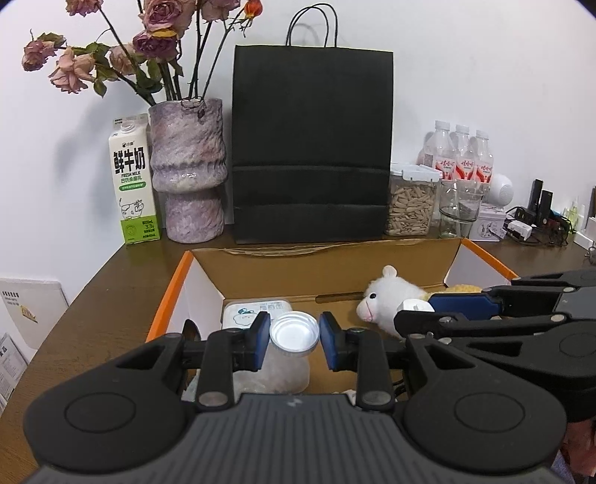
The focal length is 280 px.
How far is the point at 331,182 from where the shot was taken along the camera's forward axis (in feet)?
1.421

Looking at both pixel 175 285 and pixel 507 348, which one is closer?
pixel 507 348

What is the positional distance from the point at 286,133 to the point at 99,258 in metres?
0.545

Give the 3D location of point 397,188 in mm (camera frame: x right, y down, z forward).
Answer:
(176, -105, 452)

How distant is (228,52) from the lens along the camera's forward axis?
41.3cm

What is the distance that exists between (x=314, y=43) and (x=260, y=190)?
313mm

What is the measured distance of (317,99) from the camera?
0.378m

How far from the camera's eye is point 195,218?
443 mm

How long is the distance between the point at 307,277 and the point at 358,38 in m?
0.472

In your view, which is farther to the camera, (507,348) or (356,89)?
(356,89)

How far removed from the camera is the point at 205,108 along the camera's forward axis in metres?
0.367

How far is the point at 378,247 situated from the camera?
29.8 centimetres

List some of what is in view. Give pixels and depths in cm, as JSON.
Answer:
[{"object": "dark wood counter", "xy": [112, 298], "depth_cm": 30.7}]

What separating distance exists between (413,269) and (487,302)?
0.572 feet

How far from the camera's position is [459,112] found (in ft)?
1.617

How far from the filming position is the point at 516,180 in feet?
1.881

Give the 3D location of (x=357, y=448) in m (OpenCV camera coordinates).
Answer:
(0.012, 0.039, 0.043)
